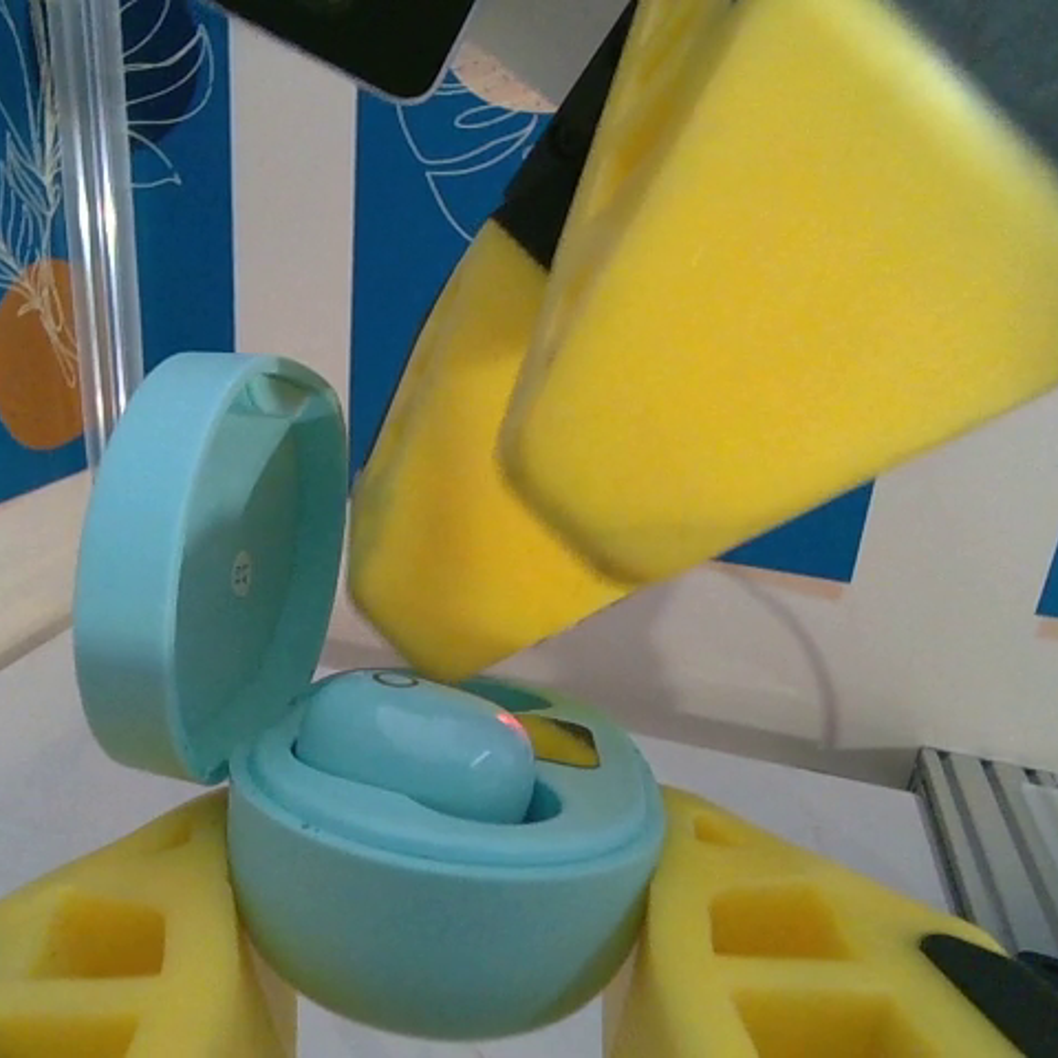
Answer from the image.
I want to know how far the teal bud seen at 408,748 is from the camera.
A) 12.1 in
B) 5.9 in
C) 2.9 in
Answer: C
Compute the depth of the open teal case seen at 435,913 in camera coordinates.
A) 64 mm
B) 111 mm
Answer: A
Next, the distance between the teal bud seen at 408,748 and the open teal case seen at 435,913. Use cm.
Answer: 1.4 cm.
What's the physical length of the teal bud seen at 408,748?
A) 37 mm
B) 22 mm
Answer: B
